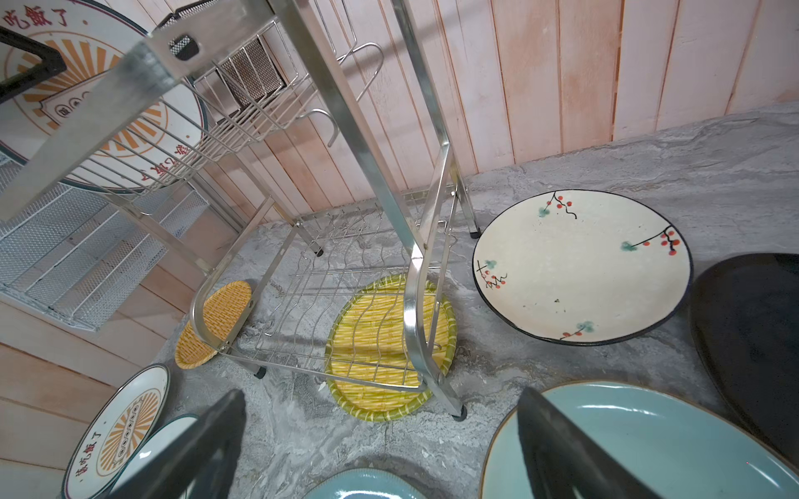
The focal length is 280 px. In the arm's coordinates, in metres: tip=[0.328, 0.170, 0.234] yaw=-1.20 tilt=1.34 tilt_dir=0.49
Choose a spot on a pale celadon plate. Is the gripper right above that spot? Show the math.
Pale celadon plate: at (686, 453)
Going straight down, the gripper lands: below the picture
Error right in the picture ~ 0.136 m
Error up in the picture ~ 0.018 m
Picture right, in the arm's axes = (cos(yaw), sin(yaw)) = (cos(-1.20), sin(-1.20)) = (0.362, -0.932)
Picture up, in the arm's axes = (-sin(yaw), cos(yaw)) = (0.932, 0.362)
Move = error right * picture right + error up * picture up = 0.136 * (0.362, -0.932) + 0.018 * (0.932, 0.362) = (0.066, -0.120) m
Goal = tip + move = (0.328, 0.170) + (0.066, -0.120) = (0.394, 0.050) m
Distance to move = sqrt(0.066**2 + (-0.120)**2) = 0.137 m
Lined up (within 0.02 m)? 0.137 >= 0.02, so no
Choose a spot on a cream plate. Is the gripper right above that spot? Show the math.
Cream plate: at (581, 262)
Going straight down, the gripper lands: below the picture
Error right in the picture ~ 0.151 m
Error up in the picture ~ 0.185 m
Picture right, in the arm's axes = (cos(yaw), sin(yaw)) = (cos(-1.20), sin(-1.20)) = (0.362, -0.932)
Picture up, in the arm's axes = (-sin(yaw), cos(yaw)) = (0.932, 0.362)
Move = error right * picture right + error up * picture up = 0.151 * (0.362, -0.932) + 0.185 * (0.932, 0.362) = (0.227, -0.074) m
Goal = tip + move = (0.328, 0.170) + (0.227, -0.074) = (0.555, 0.096) m
Distance to move = sqrt(0.227**2 + (-0.074)**2) = 0.239 m
Lined up (within 0.02 m)? 0.239 >= 0.02, so no
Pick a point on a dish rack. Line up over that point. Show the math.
Dish rack: at (373, 240)
Going straight down, the gripper lands: below the picture
Error right in the picture ~ -0.114 m
Error up in the picture ~ 0.360 m
Picture right, in the arm's axes = (cos(yaw), sin(yaw)) = (cos(-1.20), sin(-1.20)) = (0.362, -0.932)
Picture up, in the arm's axes = (-sin(yaw), cos(yaw)) = (0.932, 0.362)
Move = error right * picture right + error up * picture up = -0.114 * (0.362, -0.932) + 0.360 * (0.932, 0.362) = (0.294, 0.237) m
Goal = tip + move = (0.328, 0.170) + (0.294, 0.237) = (0.622, 0.407) m
Distance to move = sqrt(0.294**2 + 0.237**2) = 0.378 m
Lined up before moving (within 0.02 m)? 0.378 >= 0.02, so no
